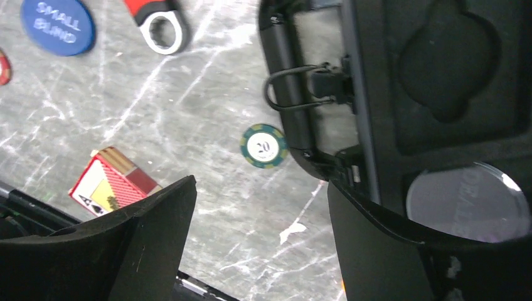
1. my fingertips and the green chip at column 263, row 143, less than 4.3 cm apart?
No.
